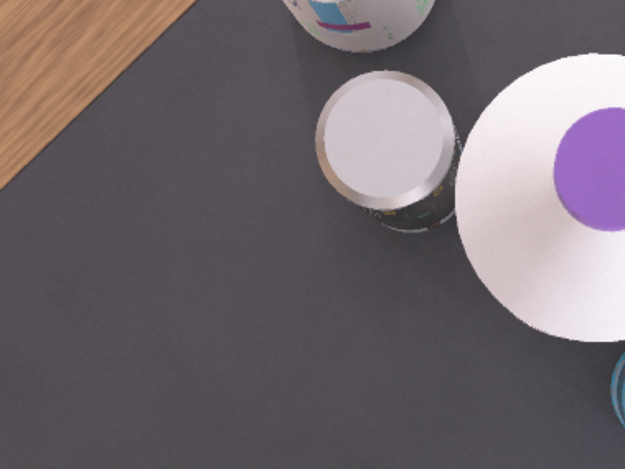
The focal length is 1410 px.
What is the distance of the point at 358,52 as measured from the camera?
0.668 metres

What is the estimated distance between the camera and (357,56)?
0.674 m

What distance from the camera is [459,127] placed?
0.664 meters

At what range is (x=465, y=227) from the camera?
42.4 centimetres

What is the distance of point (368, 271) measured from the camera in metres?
0.666
